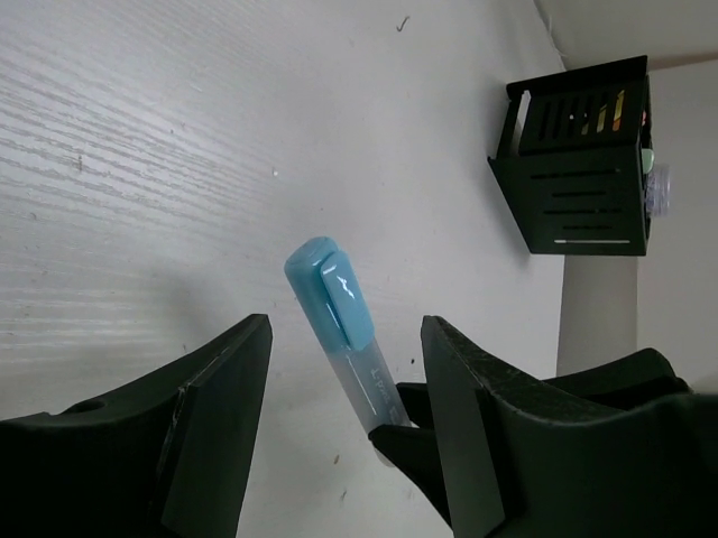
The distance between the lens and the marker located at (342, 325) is 16.5 cm.
